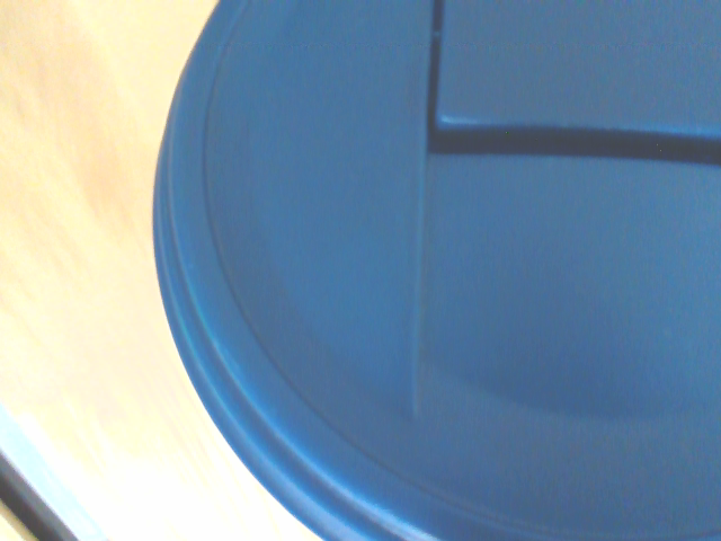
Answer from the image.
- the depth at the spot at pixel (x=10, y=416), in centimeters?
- It's about 39.8 cm away.
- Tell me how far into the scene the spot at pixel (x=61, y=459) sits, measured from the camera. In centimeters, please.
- Looks like 41.4 cm.
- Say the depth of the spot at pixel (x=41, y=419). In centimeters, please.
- Maybe 40.2 cm.
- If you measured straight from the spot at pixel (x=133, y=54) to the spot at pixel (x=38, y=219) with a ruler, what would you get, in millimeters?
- About 99 mm.
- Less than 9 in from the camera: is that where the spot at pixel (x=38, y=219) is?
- No
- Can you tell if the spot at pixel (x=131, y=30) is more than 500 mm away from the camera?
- No
